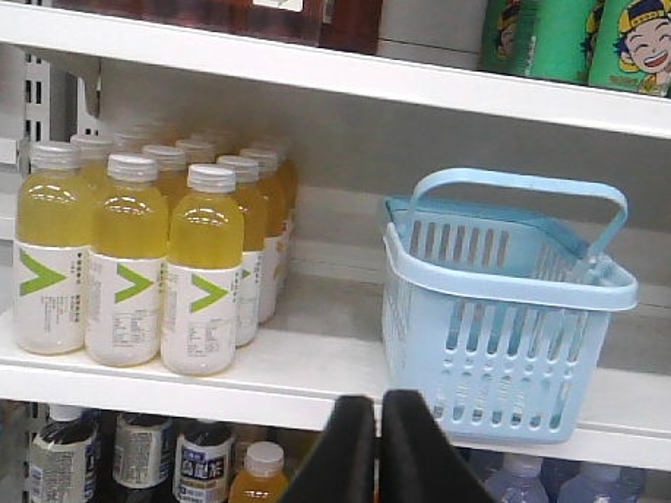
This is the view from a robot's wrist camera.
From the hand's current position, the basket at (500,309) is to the right.
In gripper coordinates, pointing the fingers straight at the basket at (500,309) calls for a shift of 0.102 meters right and 0.167 meters down.
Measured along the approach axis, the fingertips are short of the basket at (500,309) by 0.402 meters.
